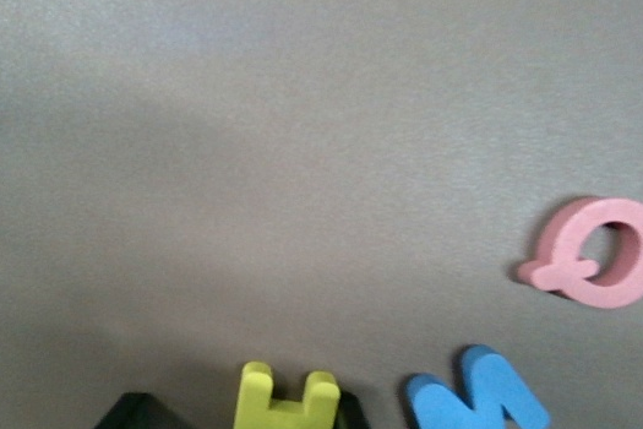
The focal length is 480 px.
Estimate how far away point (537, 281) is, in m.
0.136
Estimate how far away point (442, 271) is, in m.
0.143
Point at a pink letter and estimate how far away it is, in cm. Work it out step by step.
Pixel: (557, 269)
Edge pixels: (586, 303), (591, 198)
Size in pixels = √((591 - 586)² + (303 - 198)²) = 105 px
Real size ≈ 3.1 cm
Distance from the camera = focal length × real size / size in pixels = 480 × 3.1 / 105 = 14.2 cm
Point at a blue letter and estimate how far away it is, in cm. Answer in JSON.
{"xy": [495, 386], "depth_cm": 14.3}
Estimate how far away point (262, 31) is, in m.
0.129
